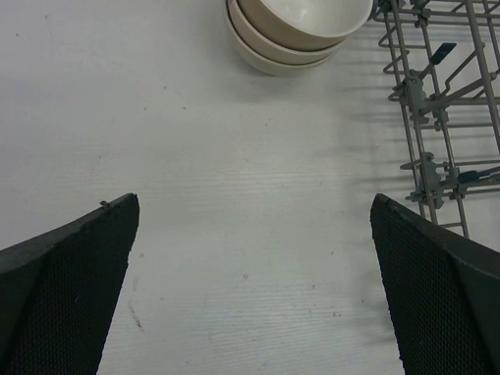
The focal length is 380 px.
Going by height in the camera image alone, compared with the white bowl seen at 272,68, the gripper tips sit lower.
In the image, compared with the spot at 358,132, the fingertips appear lower.
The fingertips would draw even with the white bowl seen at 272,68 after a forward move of 8.0 in.
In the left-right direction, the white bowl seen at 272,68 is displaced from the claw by 0.4 in to the right.
